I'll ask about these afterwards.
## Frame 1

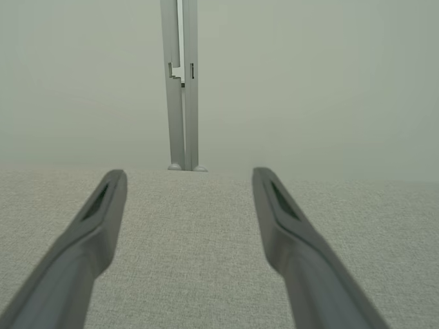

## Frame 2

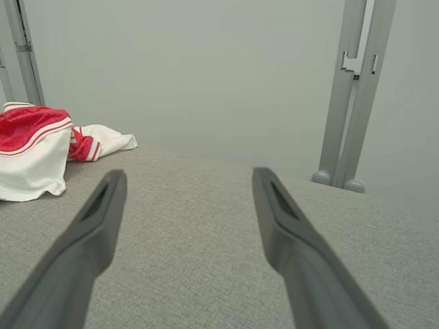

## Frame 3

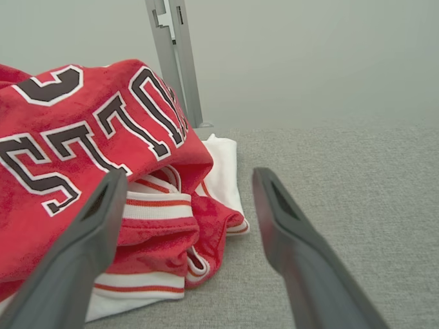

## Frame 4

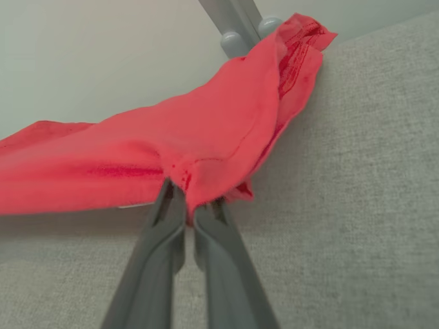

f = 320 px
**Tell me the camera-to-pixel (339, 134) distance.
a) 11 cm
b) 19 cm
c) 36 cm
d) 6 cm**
b

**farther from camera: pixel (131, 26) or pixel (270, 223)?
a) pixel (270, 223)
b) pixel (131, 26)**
b

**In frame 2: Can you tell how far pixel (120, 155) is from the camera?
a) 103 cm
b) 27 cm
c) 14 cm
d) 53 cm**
d

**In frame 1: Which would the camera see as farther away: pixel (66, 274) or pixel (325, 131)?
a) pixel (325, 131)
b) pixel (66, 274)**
a

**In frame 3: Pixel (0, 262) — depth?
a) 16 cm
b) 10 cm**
a

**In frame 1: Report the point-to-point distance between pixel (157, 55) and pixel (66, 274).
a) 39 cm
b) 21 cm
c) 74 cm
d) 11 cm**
c

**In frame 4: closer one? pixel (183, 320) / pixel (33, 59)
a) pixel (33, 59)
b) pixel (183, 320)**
b

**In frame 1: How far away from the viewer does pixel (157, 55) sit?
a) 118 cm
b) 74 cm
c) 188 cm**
b

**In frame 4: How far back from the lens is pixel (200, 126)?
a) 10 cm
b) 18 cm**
b

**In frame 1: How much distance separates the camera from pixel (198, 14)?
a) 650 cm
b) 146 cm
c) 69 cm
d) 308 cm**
c

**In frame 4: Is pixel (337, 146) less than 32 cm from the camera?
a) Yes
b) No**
a

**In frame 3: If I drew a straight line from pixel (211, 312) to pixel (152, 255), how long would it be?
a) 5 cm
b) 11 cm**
a

